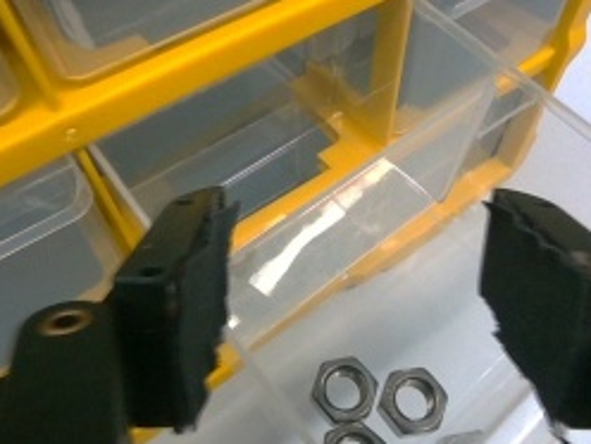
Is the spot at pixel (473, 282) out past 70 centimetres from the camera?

No.

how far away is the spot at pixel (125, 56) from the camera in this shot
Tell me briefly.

13.2 centimetres.

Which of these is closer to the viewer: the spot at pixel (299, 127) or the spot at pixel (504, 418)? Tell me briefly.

I'd say the spot at pixel (504, 418).

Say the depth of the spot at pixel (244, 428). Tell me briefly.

That's 28.5 centimetres.

